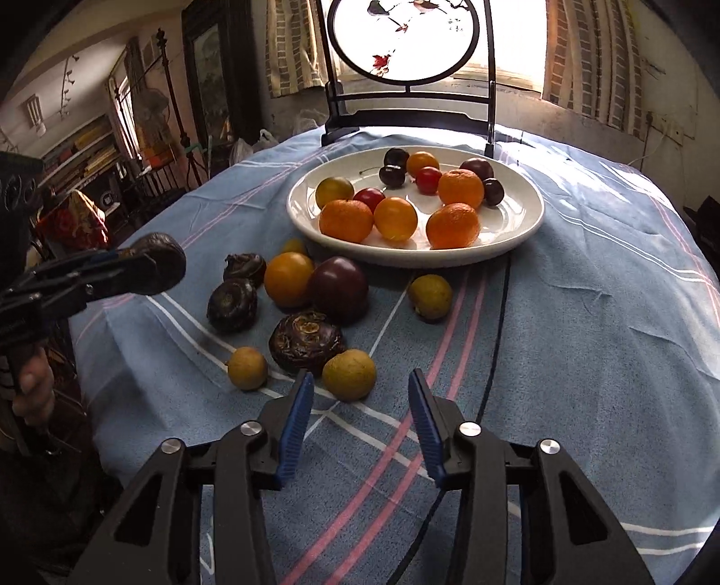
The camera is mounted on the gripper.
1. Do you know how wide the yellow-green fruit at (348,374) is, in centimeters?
The real-world width of the yellow-green fruit at (348,374) is close to 2.7 cm.
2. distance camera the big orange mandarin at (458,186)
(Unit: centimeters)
The big orange mandarin at (458,186) lies at roughly 22.9 cm from the camera.
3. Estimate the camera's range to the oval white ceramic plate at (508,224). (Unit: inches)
The distance from the camera to the oval white ceramic plate at (508,224) is 8.8 in.
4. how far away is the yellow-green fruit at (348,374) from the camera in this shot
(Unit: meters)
The yellow-green fruit at (348,374) sits 0.133 m from the camera.
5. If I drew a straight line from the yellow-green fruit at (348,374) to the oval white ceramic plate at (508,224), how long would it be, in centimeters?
A string stretched from the yellow-green fruit at (348,374) to the oval white ceramic plate at (508,224) would measure 20.2 cm.
